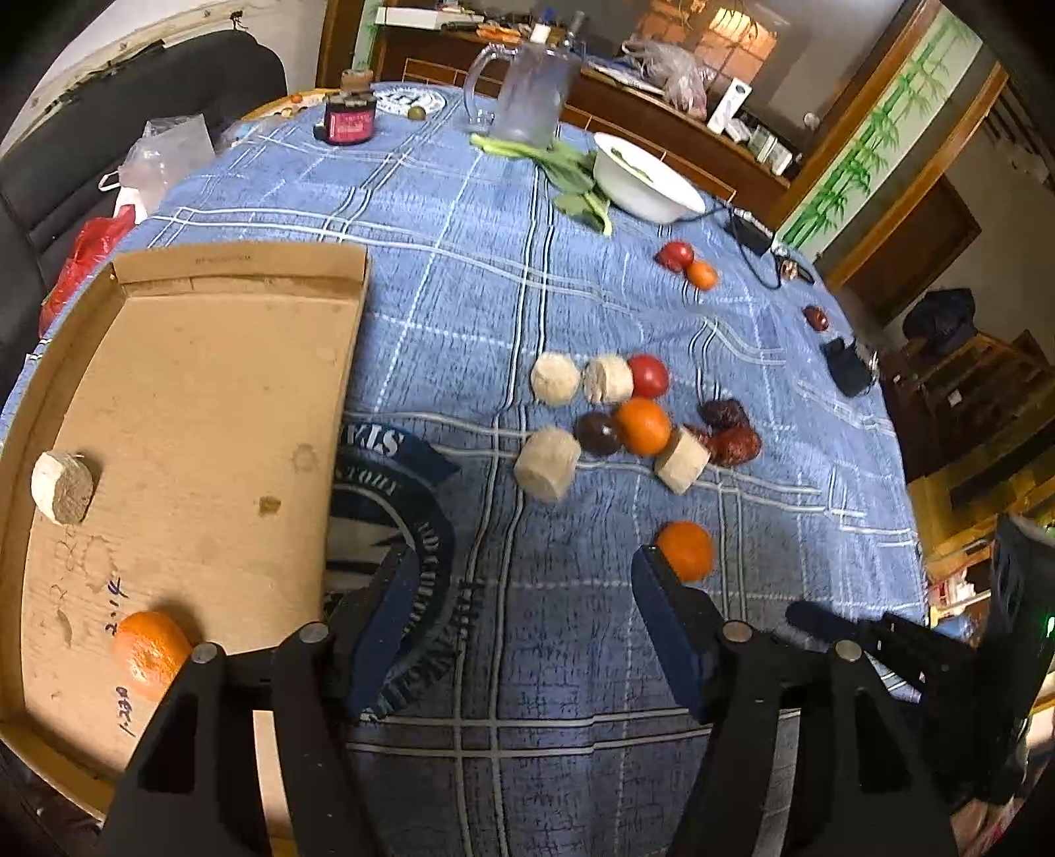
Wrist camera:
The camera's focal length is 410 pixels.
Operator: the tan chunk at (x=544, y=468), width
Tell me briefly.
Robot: That'd be about 2.8 cm.
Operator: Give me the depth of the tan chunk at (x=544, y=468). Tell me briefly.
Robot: Close to 18.8 cm.
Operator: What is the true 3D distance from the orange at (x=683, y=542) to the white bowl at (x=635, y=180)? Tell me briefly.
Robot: Approximately 35.0 cm.
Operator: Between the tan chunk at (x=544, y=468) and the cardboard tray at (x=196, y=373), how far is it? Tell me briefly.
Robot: The distance is about 19.8 cm.
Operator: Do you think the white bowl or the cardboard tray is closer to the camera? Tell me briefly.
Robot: That's the cardboard tray.
